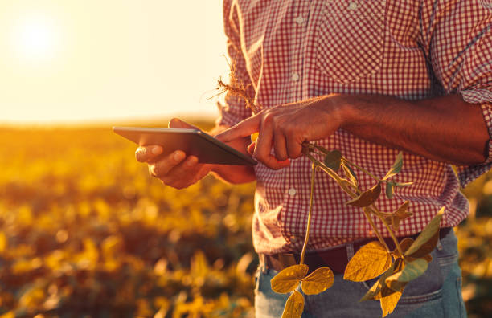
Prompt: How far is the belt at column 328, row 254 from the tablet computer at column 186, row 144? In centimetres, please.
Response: 37

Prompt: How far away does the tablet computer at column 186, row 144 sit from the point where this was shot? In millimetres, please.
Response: 1130

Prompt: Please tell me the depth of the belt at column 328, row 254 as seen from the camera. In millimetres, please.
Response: 1316

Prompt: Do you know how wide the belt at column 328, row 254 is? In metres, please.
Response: 0.04

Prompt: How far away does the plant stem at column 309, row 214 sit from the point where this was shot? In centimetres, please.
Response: 108

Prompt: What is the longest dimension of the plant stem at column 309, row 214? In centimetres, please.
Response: 15

